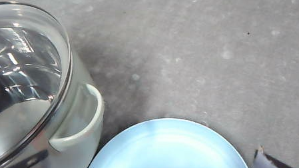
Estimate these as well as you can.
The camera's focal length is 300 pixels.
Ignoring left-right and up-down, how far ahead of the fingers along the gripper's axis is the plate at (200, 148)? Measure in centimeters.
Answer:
About 21.6 centimeters.
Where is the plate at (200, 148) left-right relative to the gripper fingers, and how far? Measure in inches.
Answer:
Right 2.4 inches.
